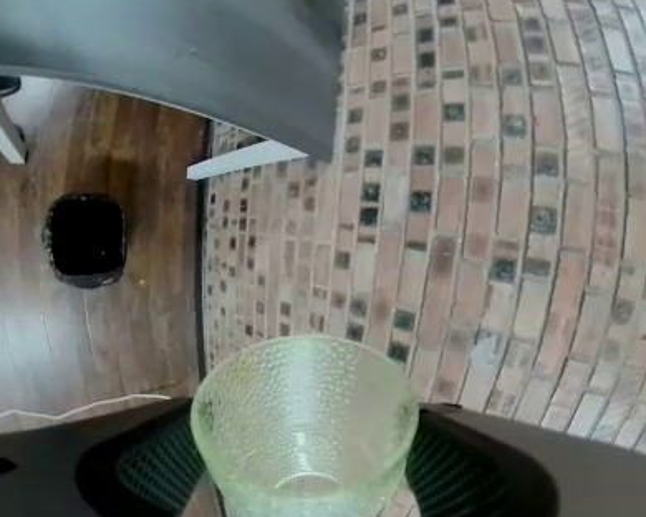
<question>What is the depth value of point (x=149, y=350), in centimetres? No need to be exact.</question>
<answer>about 95 centimetres</answer>
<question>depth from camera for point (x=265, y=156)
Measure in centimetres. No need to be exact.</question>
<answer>about 74 centimetres</answer>
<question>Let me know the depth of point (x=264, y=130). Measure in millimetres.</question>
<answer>about 461 millimetres</answer>
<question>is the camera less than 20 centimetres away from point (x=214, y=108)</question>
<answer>nope</answer>
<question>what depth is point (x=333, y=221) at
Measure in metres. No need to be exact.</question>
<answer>about 0.64 metres</answer>
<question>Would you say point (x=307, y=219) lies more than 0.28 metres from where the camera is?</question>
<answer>yep</answer>
